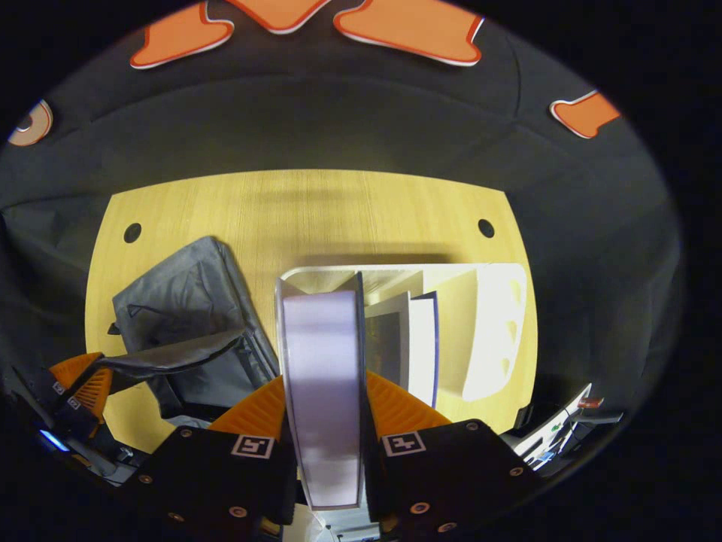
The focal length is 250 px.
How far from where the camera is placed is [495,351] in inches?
11.41

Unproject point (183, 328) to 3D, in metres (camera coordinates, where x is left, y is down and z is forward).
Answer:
(0.286, 0.108, 0.306)

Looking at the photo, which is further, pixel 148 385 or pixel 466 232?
pixel 466 232

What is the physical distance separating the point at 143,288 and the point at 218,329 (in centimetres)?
17.9

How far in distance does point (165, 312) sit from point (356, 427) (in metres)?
0.39

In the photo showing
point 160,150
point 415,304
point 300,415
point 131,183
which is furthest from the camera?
point 131,183

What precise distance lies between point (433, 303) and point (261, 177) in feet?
1.52

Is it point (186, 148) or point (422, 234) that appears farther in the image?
point (422, 234)

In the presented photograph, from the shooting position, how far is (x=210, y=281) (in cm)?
35.3

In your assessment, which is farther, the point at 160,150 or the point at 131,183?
the point at 131,183

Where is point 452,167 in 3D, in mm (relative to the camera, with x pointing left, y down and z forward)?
(-215, -260, 470)

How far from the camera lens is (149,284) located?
0.30 meters

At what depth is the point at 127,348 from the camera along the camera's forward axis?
26.0 cm

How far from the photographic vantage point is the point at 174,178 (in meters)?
0.38

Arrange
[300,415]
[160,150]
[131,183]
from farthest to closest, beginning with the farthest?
[131,183] > [160,150] > [300,415]

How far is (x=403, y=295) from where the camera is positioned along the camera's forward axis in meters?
0.21

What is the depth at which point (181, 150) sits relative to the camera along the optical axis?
28.2 cm

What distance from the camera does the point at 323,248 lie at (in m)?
0.45

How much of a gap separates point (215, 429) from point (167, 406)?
1.230ft

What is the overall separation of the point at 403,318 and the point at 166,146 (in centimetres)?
46.1

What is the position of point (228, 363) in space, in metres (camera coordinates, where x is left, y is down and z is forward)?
(0.212, 0.174, 0.325)

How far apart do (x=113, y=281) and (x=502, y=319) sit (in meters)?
0.77

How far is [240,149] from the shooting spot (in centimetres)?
33.5
